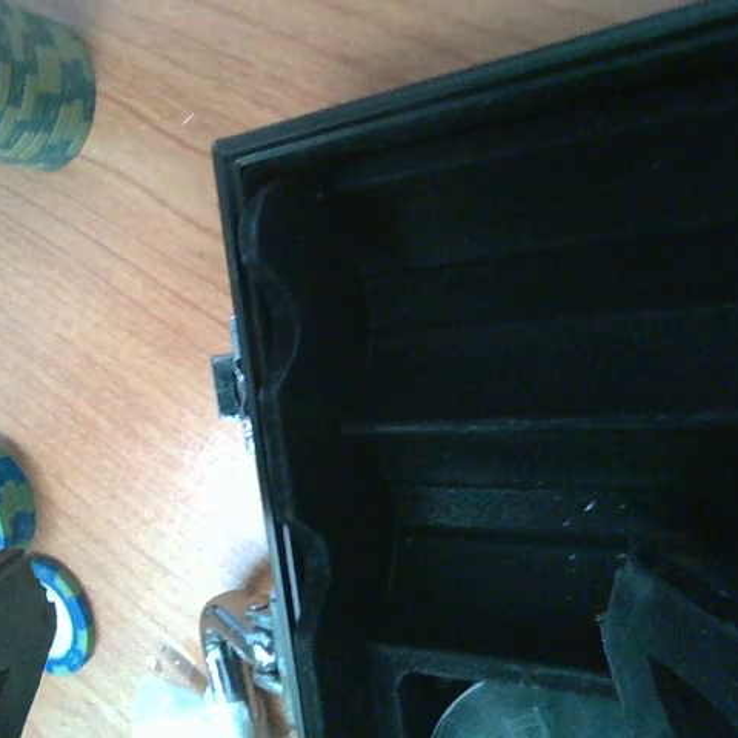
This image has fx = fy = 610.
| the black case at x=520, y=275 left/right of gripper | right |
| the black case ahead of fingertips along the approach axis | 0.03 m |
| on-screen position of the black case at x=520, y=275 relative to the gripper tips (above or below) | above |
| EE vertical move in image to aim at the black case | up |
